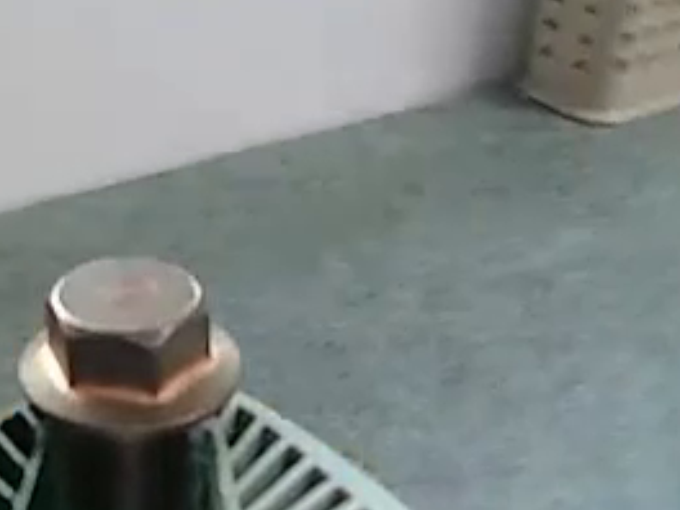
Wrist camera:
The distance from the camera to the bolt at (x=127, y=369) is 0.110 m.
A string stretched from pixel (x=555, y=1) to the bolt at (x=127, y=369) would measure 0.631 m.
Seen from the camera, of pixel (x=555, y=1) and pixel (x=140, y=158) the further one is pixel (x=555, y=1).
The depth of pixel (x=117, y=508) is 0.115 m.
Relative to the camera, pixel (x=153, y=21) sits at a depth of 0.554 m.
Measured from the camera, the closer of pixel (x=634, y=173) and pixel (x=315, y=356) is pixel (x=315, y=356).
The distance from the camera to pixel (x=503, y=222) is 0.584 m.
